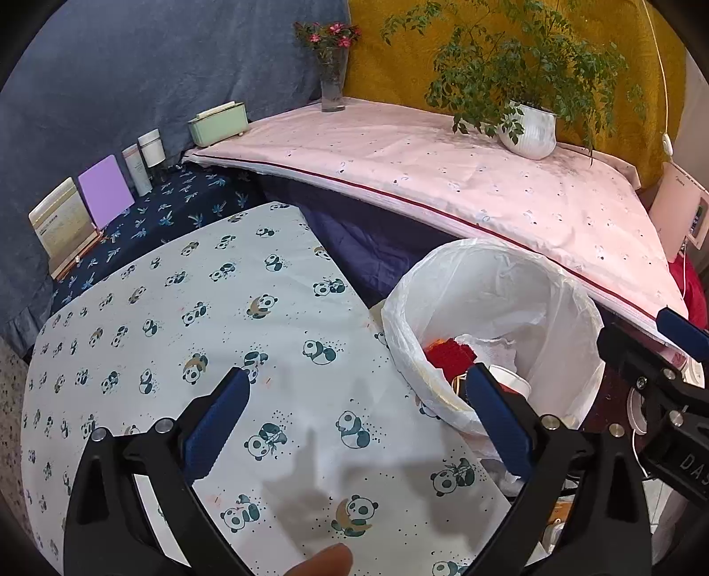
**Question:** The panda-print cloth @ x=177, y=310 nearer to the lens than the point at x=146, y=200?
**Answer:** yes

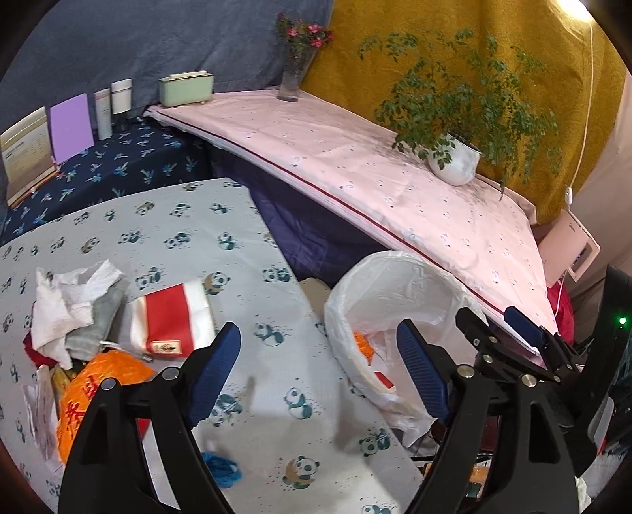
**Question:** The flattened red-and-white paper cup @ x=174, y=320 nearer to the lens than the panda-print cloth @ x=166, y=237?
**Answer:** yes

